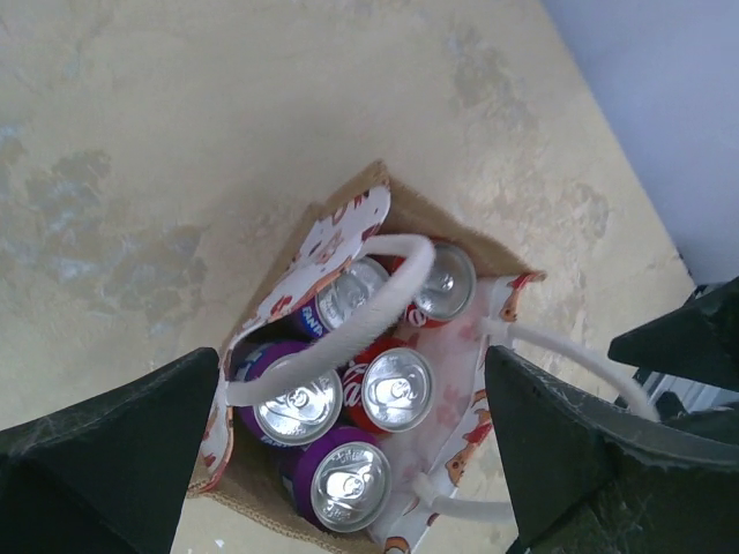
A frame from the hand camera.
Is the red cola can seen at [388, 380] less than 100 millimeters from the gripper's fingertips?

no

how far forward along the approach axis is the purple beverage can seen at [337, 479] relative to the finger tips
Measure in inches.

0.5 inches

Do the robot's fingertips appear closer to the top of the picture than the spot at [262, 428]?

yes

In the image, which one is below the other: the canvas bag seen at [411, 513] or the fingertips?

the canvas bag seen at [411, 513]

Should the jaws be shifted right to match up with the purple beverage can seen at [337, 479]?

no

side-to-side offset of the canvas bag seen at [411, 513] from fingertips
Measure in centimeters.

right by 3.0 centimeters

